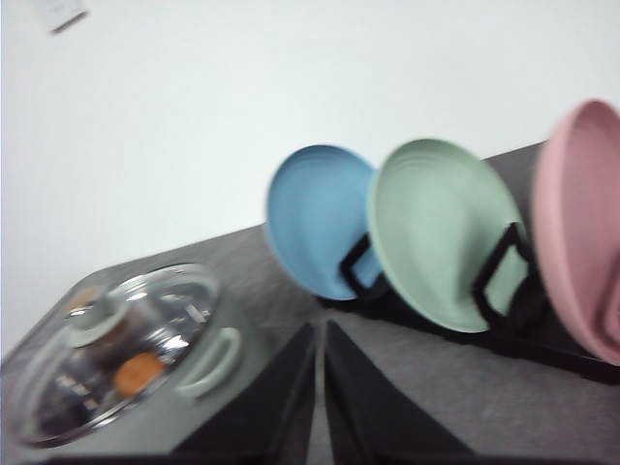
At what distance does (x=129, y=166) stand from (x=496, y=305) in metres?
0.76

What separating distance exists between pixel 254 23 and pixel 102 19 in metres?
0.28

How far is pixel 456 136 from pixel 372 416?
71.6 cm

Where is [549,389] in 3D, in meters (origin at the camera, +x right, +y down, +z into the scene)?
(0.192, 0.132, 0.366)

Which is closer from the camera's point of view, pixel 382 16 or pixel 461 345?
pixel 461 345

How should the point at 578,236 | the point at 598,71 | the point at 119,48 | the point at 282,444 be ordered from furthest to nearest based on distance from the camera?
the point at 119,48
the point at 598,71
the point at 578,236
the point at 282,444

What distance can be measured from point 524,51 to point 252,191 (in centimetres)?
52.5

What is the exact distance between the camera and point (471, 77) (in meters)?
0.68

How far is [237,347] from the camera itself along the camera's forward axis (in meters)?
0.40

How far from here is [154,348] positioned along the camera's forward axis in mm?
540

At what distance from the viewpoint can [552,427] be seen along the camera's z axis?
13.40 inches

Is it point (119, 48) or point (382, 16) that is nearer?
point (382, 16)

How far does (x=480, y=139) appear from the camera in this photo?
725 mm

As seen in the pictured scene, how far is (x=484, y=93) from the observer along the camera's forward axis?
26.93 inches

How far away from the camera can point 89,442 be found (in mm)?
360

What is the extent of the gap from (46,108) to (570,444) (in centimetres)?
99.5

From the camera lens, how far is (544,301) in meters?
0.43

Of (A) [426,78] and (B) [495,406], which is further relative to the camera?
(A) [426,78]

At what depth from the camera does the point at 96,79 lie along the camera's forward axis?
825mm

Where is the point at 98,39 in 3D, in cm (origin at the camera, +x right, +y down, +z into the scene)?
(-39.3, -34.3, 78.6)

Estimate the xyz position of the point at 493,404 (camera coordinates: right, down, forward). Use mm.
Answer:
(149, 148, 376)

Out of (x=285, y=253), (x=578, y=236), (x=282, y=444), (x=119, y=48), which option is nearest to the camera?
(x=282, y=444)

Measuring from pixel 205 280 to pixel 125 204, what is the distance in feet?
1.85
